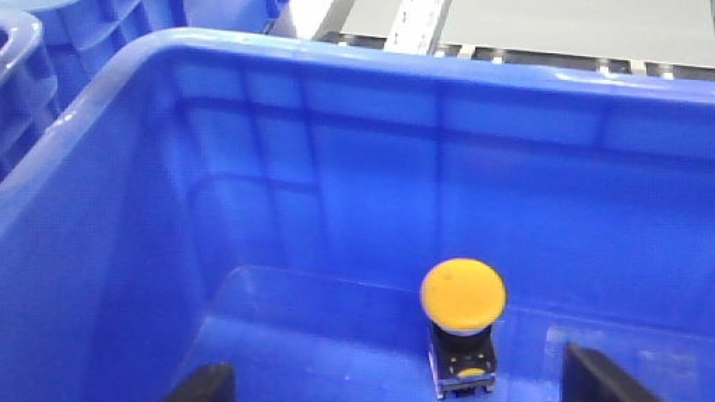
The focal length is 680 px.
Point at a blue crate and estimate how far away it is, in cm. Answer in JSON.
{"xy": [246, 199], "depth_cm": 36.4}
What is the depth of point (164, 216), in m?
0.33
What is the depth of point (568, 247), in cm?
33.4
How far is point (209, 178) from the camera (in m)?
0.35
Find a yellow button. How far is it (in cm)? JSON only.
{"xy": [461, 293], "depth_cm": 30.2}
